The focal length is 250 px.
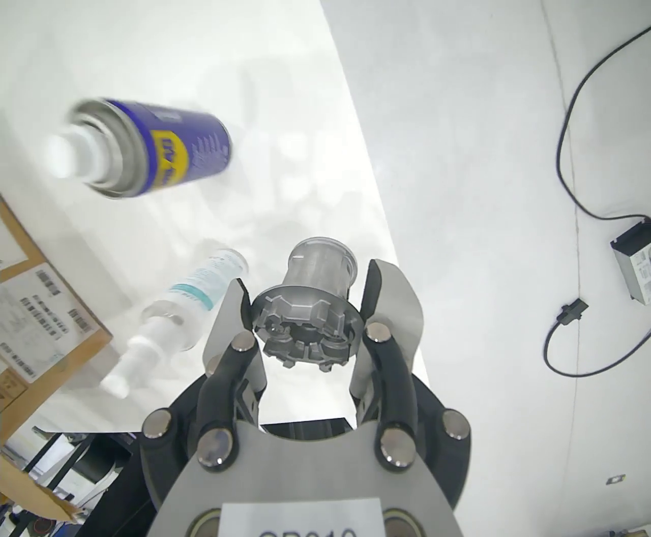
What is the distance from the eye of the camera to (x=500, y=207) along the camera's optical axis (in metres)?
0.678

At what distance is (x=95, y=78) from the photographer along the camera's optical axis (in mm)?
168

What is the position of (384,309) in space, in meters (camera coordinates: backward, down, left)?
(-0.093, 0.016, -0.023)

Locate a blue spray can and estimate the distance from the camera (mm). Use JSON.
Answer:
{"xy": [152, 146], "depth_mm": 109}

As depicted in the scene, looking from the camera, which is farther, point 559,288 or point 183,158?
point 559,288

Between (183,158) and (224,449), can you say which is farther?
(183,158)

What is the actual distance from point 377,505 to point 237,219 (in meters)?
0.207

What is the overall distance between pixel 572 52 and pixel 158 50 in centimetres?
85.8

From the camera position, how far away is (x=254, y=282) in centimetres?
24.5

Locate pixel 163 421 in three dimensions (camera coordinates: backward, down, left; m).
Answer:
(-0.068, 0.044, 0.046)

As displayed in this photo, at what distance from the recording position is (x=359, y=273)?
0.227 metres

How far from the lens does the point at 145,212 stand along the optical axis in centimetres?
22.0

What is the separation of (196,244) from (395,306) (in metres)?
0.205

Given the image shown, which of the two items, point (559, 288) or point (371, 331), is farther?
point (559, 288)

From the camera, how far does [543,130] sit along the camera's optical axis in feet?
1.908

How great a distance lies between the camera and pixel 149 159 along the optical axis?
4.27 inches

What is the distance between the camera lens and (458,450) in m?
0.062

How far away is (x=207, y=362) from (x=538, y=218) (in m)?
0.896

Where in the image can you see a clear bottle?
(179,311)
